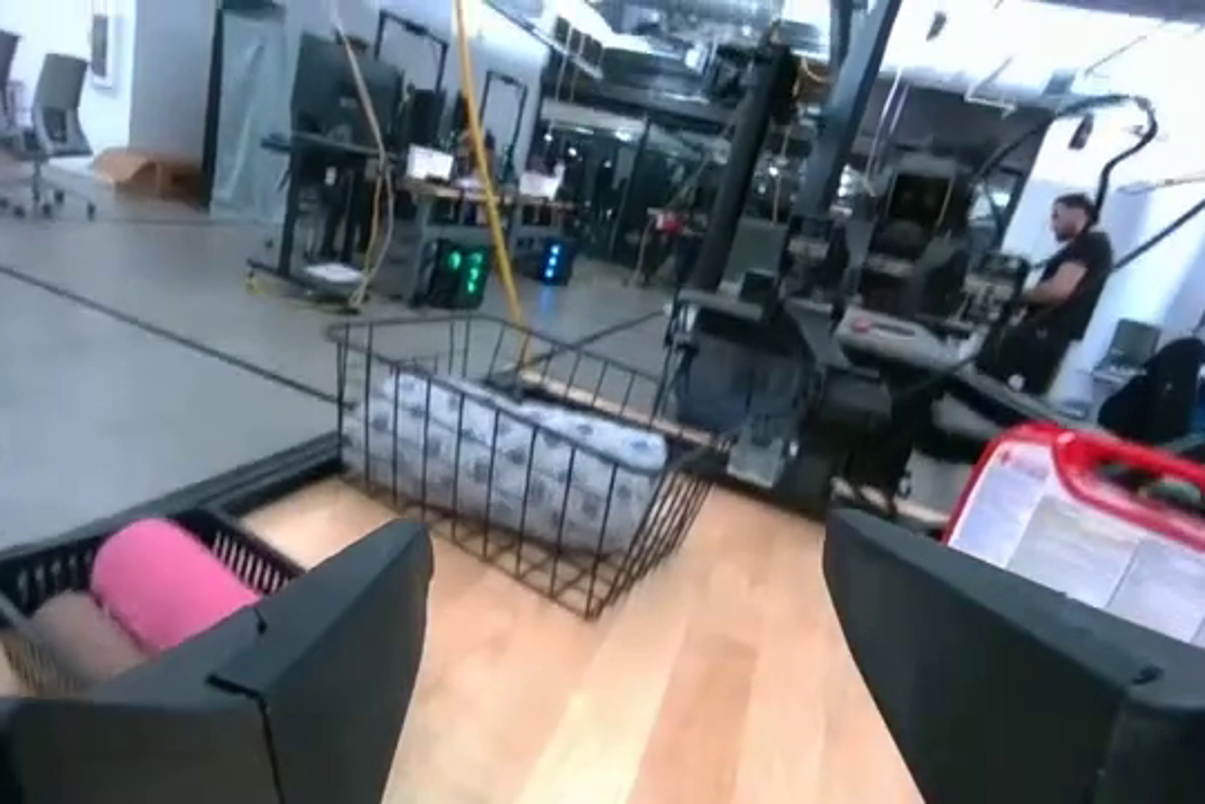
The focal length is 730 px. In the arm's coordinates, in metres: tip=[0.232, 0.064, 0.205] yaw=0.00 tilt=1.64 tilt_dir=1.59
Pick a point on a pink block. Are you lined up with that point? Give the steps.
Pink block: at (175, 584)
Spot straight below the gripper: below the image
Offset right in the image ~ -0.144 m
Offset up in the image ~ 0.170 m
Image right, in the arm's axes = (cos(yaw), sin(yaw)) = (cos(0.00), sin(0.00)) = (1.000, 0.000)
Image up, in the arm's axes = (-sin(yaw), cos(yaw)) = (0.000, 1.000)
Move = offset right * image right + offset up * image up = -0.144 * (1.000, 0.000) + 0.170 * (0.000, 1.000) = (-0.144, 0.170) m
New position = tip + move = (0.232, 0.064) + (-0.144, 0.170) = (0.088, 0.234) m
Distance to move = sqrt((-0.144)**2 + 0.170**2) = 0.223 m
Lined up (within 0.02 m)? 0.223 >= 0.02, so no
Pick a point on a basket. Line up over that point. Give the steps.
Basket: at (512, 456)
Spot straight below the gripper: below the image
Offset right in the image ~ -0.017 m
Offset up in the image ~ 0.399 m
Image right, in the arm's axes = (cos(yaw), sin(yaw)) = (cos(0.00), sin(0.00)) = (1.000, 0.000)
Image up, in the arm's axes = (-sin(yaw), cos(yaw)) = (0.000, 1.000)
Move = offset right * image right + offset up * image up = -0.017 * (1.000, 0.000) + 0.399 * (0.000, 1.000) = (-0.017, 0.399) m
New position = tip + move = (0.232, 0.064) + (-0.017, 0.399) = (0.215, 0.463) m
Distance to move = sqrt((-0.017)**2 + 0.399**2) = 0.399 m
Lined up to begin with (within 0.02 m)? 0.399 >= 0.02, so no
